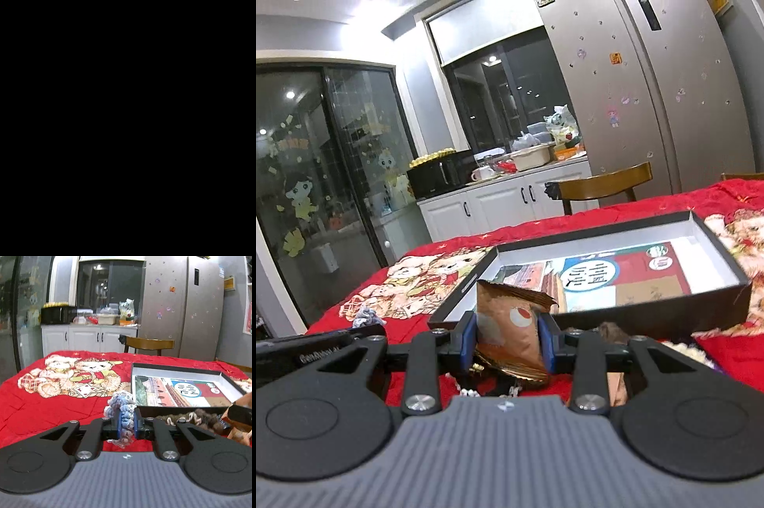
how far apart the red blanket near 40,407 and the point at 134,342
That's roughly 103.7 cm.

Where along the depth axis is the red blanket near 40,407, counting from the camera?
The camera is 26.6 cm from the red blanket near 40,407.

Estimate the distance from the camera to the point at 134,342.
Its depth is about 119.3 cm.

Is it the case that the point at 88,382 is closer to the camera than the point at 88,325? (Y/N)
Y.

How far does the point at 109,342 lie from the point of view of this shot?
Roughly 182.3 cm.

